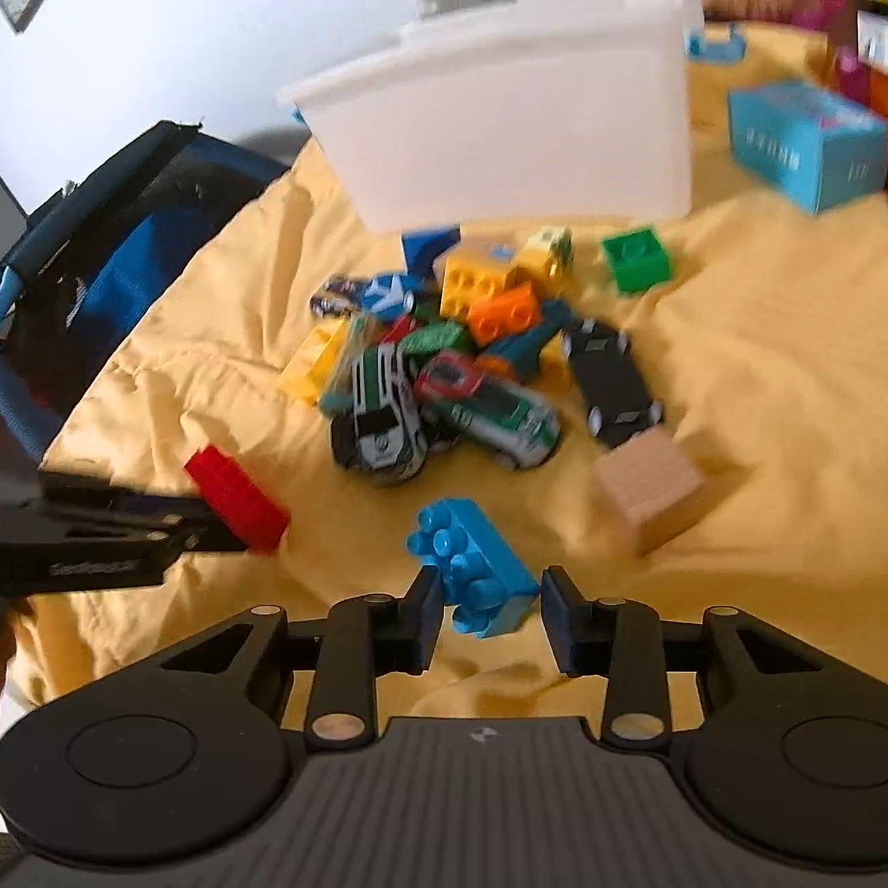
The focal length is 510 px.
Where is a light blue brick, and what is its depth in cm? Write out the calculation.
Position in the image: (474, 567)
Endpoints: (435, 502), (512, 632)
Size in the image = √((512 − 435)² + (632 − 502)²) = 151 px
True size ≈ 4.5 cm
Depth = focal length × true size / size in the image = 510 × 4.5 / 151 = 15.2 cm
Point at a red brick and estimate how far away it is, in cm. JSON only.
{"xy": [238, 496], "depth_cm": 21.0}
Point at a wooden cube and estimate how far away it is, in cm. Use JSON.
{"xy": [651, 489], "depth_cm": 16.3}
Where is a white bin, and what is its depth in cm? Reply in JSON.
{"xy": [511, 123], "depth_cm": 24.8}
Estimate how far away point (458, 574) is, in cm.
13.9
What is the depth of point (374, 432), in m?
0.21
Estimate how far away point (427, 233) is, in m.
0.29
